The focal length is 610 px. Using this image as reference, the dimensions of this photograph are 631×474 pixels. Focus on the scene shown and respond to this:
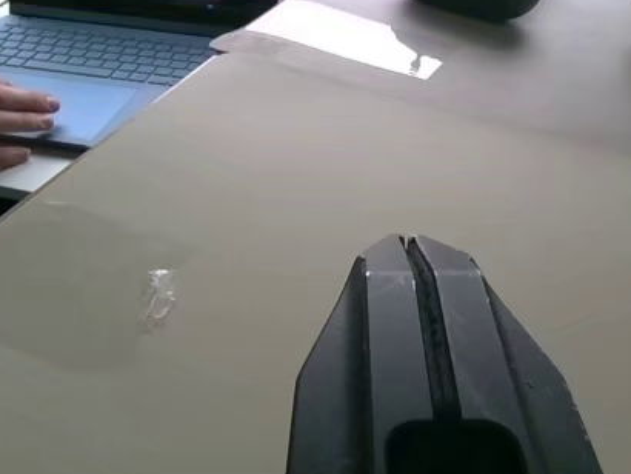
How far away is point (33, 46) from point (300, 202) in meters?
0.45

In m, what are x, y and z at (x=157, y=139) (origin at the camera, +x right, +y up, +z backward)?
(-0.063, 0.039, -0.247)

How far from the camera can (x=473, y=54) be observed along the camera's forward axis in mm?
330

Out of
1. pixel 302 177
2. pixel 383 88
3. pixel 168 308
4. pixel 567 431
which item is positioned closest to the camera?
pixel 567 431

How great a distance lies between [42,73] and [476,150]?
0.41 m

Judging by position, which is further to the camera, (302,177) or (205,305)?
(302,177)

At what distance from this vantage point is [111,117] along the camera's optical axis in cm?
45.5

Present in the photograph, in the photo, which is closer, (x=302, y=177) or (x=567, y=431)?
(x=567, y=431)

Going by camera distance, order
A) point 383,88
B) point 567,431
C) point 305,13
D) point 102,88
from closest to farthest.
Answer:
1. point 567,431
2. point 383,88
3. point 305,13
4. point 102,88

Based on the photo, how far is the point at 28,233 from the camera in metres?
0.20

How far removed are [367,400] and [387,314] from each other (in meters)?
0.01

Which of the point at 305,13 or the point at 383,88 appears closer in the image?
the point at 383,88

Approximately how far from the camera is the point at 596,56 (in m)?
0.34

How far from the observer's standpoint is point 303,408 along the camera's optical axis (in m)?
0.07

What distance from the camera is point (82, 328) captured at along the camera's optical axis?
170 millimetres

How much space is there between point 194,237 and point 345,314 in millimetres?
133

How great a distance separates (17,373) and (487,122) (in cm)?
20.5

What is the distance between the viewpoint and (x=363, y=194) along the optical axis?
219 mm

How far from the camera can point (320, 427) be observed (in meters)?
0.06

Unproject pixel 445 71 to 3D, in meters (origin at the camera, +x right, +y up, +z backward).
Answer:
(0.067, 0.086, -0.309)

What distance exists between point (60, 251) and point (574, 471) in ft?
0.57

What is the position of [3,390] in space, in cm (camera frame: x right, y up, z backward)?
(-7.6, -3.8, -15.4)

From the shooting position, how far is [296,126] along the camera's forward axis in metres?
0.26
